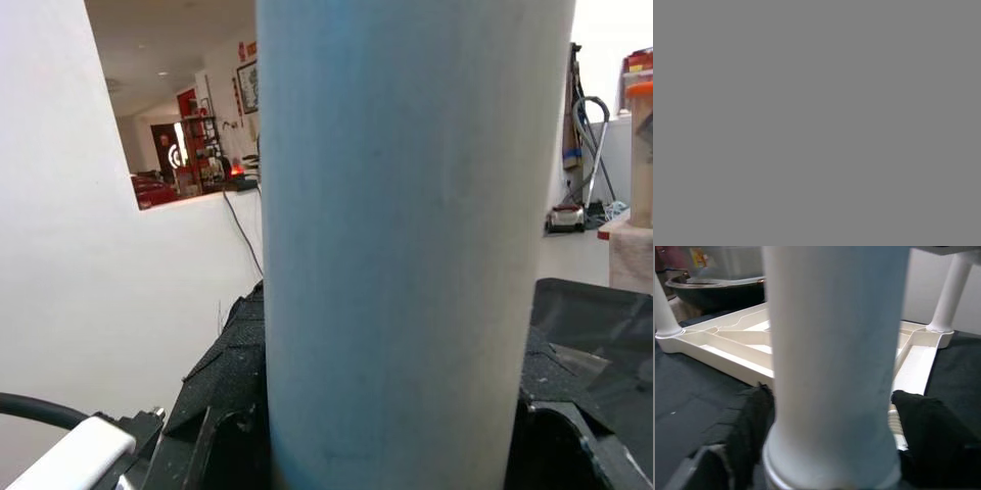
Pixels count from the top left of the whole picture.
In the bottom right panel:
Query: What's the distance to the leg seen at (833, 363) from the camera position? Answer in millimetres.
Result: ~56 mm
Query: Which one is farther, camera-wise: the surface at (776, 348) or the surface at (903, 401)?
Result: the surface at (903, 401)
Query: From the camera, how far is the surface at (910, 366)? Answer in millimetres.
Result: ~381 mm
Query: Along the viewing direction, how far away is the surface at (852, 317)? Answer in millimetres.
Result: ~48 mm
